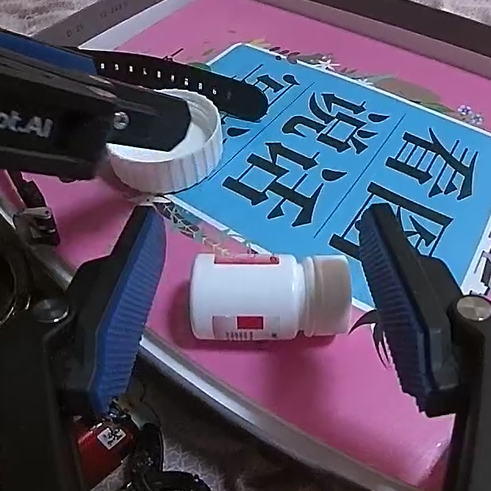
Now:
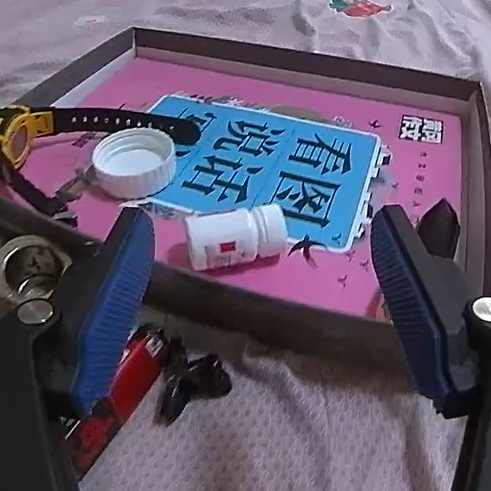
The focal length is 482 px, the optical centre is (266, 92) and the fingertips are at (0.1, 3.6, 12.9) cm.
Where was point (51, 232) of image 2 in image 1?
[12, 238]
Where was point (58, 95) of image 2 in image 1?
[95, 31]
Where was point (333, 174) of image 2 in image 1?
[446, 199]
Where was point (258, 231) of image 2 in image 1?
[307, 301]
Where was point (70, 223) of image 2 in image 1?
[42, 226]
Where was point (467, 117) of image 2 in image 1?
out of view
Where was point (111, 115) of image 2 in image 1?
[151, 66]
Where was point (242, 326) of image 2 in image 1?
[247, 438]
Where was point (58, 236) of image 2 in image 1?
[19, 247]
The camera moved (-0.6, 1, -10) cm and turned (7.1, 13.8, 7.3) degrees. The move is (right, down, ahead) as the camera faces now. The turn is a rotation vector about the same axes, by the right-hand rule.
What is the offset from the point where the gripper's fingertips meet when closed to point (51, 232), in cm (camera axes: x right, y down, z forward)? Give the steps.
Match in image 1: (12, 238)
Lens distortion: large, but it has little effect on this depth
Without the rotation = (12, 238) rotated by (-7.1, -13.8, -7.3) degrees = (-151, 389)
Shift in x = -151 - 51 = -202 px
Pixels from centre = -151 - 266 = -417 px
Depth = (focal length · move right - pixels from centre · move ahead) / shift = (482 · (-0.6) - (-417) · (-10)) / (-202) = (-289.2 - 4170) / (-202) = -4459.2 / (-202) = 22.1 cm
Right of the camera ≈ -11.0 cm
Down from the camera ≈ 7.1 cm
Offset = (right, down, depth) - fingertips = (-11.0, 7.1, 22.1) - (0.1, 3.6, 12.9) = (-11.1, 3.5, 9.2) cm
Between the fingers? no
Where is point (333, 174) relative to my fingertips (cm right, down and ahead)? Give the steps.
Match in image 1: (446, 199)
Lens distortion: large, but it has little effect on this depth
Without the rotation = (446, 199) rotated by (-7.1, -13.8, -7.3) degrees = (341, 239)
Shift in y = 239 - 174 = 65 px
Pixels from centre = 239 - 92 = 147 px
Depth = (focal length · move down - pixels from centre · move ahead) / shift = (482 · 1 - 147 · (-10)) / 65 = (482 - (-1470)) / 65 = 1952 / 65 = 30.0 cm
Right of the camera ≈ 4.3 cm
Down from the camera ≈ 5.2 cm
Offset = (right, down, depth) - fingertips = (4.3, 5.2, 30.0) - (0.1, 3.6, 12.9) = (4.2, 1.6, 17.1) cm
Between the fingers? no
